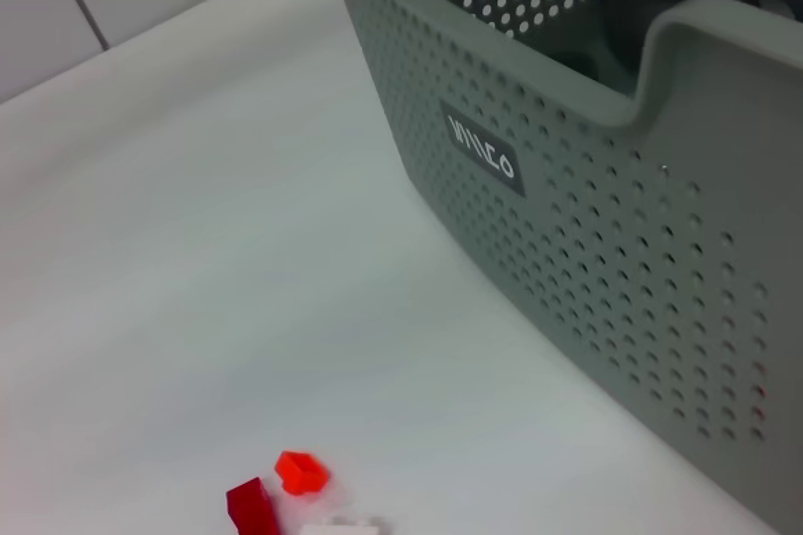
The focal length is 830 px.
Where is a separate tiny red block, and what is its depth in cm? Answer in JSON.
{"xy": [300, 470], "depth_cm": 33.7}
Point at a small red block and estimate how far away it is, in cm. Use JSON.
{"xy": [252, 512], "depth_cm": 33.4}
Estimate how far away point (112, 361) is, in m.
0.445
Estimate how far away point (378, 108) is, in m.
0.537
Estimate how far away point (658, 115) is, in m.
0.192
